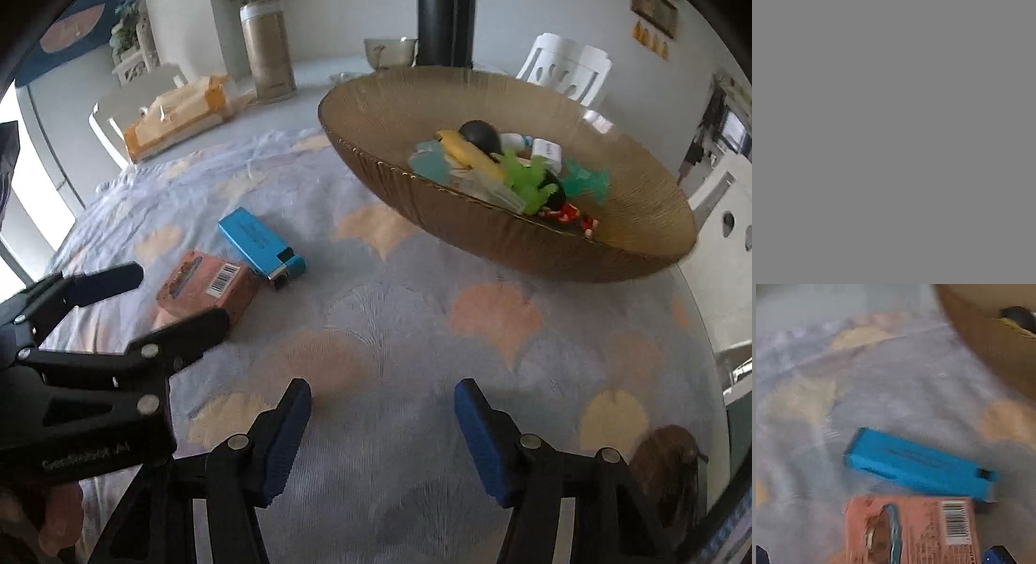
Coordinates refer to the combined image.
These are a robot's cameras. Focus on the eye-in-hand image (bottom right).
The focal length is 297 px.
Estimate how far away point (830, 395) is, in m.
0.196
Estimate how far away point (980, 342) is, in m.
0.158
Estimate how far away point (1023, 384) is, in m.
0.156
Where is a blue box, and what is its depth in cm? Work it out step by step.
Pixel: (920, 467)
Edges: (848, 445), (992, 492)
Size in the image = √((992 - 848)² + (492 - 445)²) = 151 px
Real size ≈ 7.9 cm
Distance = focal length × real size / size in the image = 297 × 7.9 / 151 = 15.5 cm
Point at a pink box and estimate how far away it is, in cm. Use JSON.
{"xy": [910, 546], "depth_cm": 11.6}
